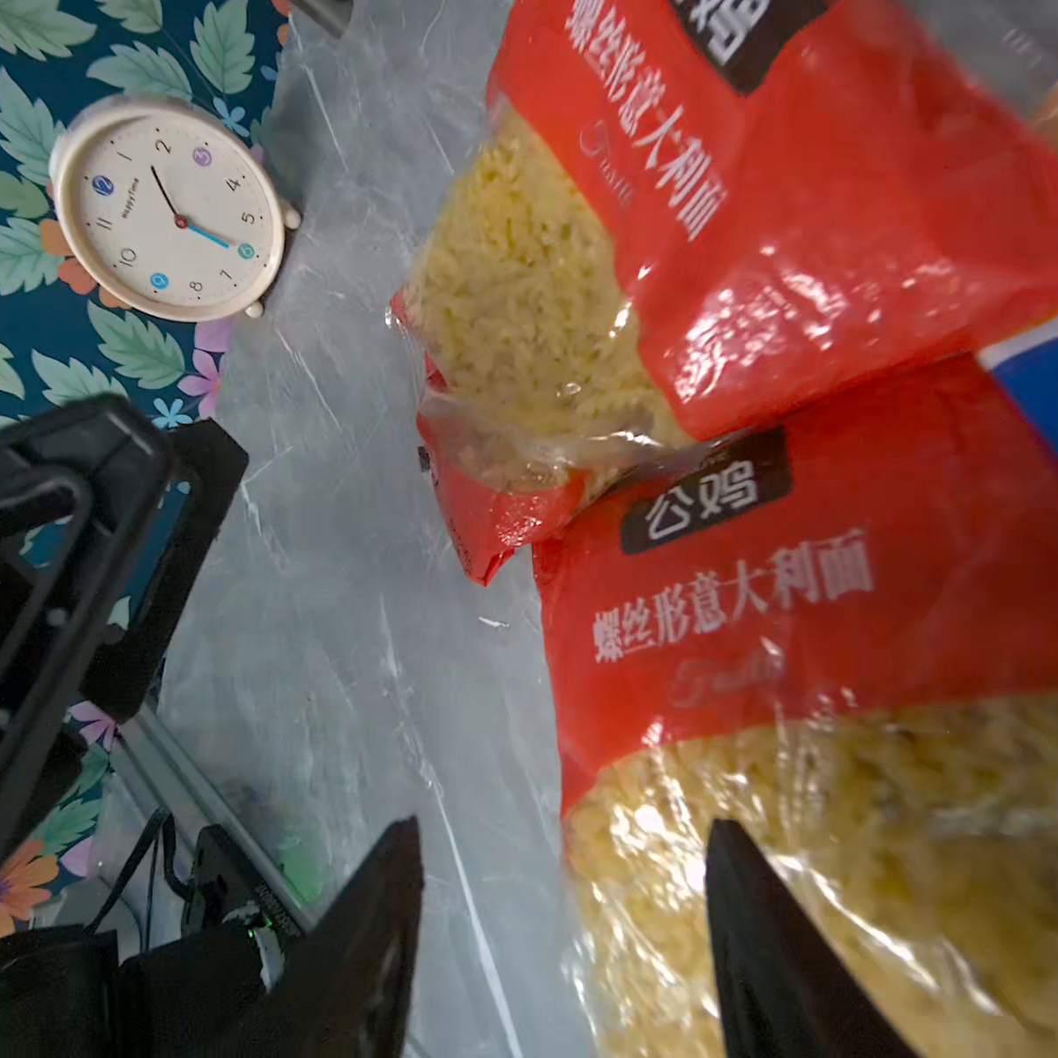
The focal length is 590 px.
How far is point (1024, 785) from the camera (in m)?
0.102
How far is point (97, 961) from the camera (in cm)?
26.3
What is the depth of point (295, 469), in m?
0.383
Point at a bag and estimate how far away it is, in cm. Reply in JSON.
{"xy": [863, 655], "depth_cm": 11.8}
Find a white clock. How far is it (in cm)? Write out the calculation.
Location: (175, 218)
Edges: (126, 302), (207, 113)
Size in the image = sqrt((207 - 126)**2 + (302 - 113)**2) = 206 px
True size ~ 12.6 cm
Depth = focal length * true size / size in the image = 590 * 12.6 / 206 = 36.1 cm
